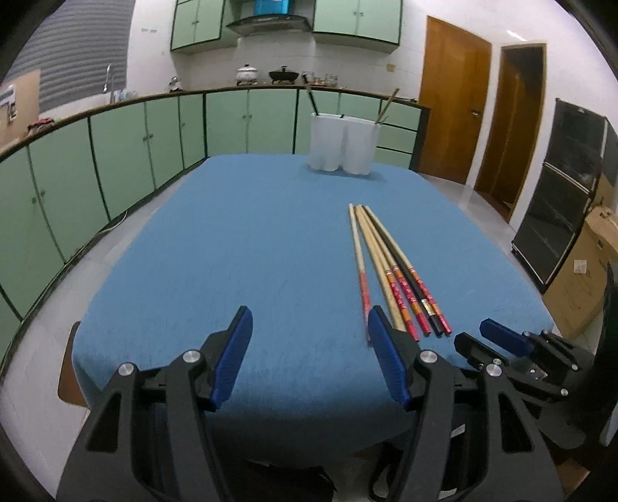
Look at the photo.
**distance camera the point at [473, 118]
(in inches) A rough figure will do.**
The camera is 80 in from the point at [473, 118].

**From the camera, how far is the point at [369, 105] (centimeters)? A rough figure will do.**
175 cm, roughly.

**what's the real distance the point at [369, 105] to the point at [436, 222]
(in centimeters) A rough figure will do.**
approx 189 cm

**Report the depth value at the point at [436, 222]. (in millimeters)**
Close to 366 mm.

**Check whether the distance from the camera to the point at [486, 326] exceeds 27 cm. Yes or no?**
no

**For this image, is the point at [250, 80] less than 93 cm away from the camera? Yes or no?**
no

